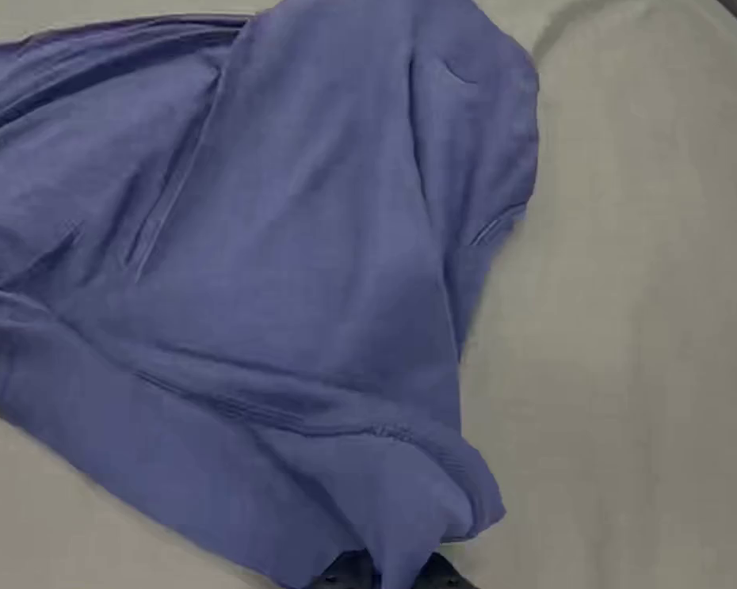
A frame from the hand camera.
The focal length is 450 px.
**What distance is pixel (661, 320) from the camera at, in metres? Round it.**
Around 0.18 m

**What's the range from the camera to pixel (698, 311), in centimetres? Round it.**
Around 19 cm

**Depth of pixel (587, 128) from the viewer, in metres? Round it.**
Around 0.26 m

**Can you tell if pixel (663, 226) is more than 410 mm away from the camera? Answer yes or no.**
No

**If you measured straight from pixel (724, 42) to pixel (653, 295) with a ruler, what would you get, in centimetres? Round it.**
Around 62 cm

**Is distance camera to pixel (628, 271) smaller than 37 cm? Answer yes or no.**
Yes

